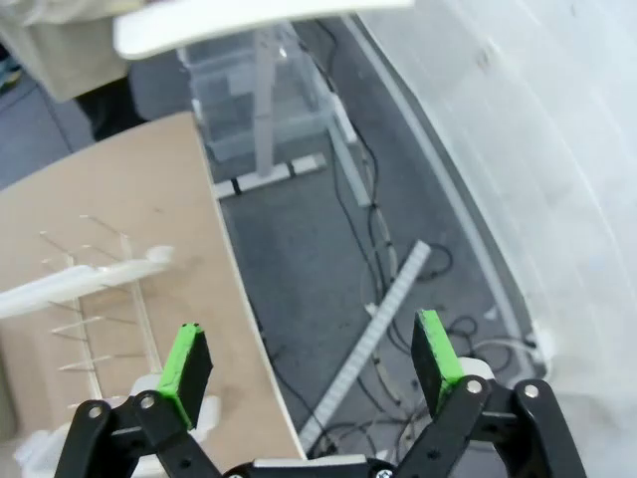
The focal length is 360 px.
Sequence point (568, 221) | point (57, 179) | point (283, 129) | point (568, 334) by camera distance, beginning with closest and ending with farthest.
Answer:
point (57, 179) → point (568, 221) → point (568, 334) → point (283, 129)

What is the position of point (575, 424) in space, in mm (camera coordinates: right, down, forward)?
(946, 664, 973)

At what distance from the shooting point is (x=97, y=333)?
1.221 ft

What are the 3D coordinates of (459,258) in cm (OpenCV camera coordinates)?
(58.0, 5.7, 142.5)

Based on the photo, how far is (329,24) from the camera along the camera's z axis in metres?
1.746

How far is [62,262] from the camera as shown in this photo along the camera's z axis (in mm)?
392

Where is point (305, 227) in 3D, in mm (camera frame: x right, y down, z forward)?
(-56, -67, 1400)

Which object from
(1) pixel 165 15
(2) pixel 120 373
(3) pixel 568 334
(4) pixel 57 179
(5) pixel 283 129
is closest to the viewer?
(2) pixel 120 373

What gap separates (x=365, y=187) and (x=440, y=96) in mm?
524

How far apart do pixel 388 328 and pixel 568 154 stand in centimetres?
88.0

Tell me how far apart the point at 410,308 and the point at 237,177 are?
0.858 meters

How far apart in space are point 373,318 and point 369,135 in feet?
2.585

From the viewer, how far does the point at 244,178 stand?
142.3cm

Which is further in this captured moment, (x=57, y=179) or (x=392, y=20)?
(x=392, y=20)

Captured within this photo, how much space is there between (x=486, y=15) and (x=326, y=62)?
2.906ft

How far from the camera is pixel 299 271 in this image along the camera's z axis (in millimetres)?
1350

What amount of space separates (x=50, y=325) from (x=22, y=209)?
0.601ft

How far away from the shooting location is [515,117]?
104.8 centimetres

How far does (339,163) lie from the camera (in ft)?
4.890

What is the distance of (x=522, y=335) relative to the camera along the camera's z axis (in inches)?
52.54

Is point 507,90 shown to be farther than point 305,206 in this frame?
No

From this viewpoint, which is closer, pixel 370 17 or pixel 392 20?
pixel 392 20

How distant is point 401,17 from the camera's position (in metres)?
1.389
